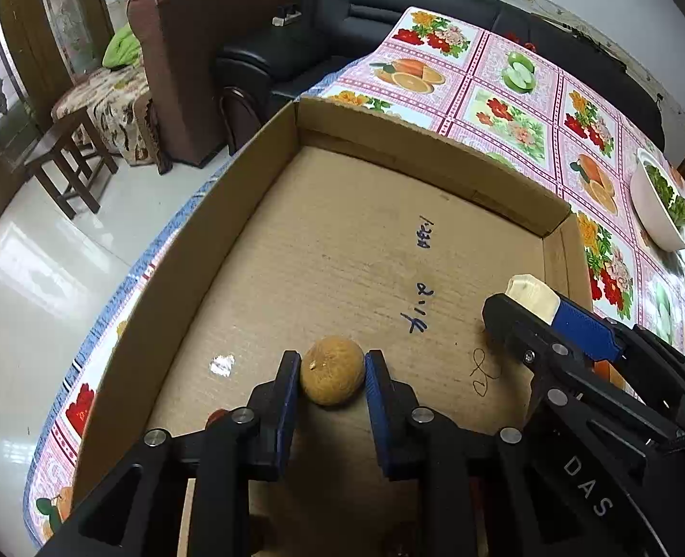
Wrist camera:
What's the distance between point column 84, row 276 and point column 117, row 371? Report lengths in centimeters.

Best guess: 139.1 cm.

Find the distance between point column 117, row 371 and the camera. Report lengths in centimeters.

That's 9.0 cm.

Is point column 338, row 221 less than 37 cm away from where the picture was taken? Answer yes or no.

yes

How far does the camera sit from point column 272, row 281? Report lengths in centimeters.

Around 14.7 cm.

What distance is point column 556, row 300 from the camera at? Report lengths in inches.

Roughly 4.5 in from the viewpoint.

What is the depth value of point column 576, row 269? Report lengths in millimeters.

Approximately 142 mm.

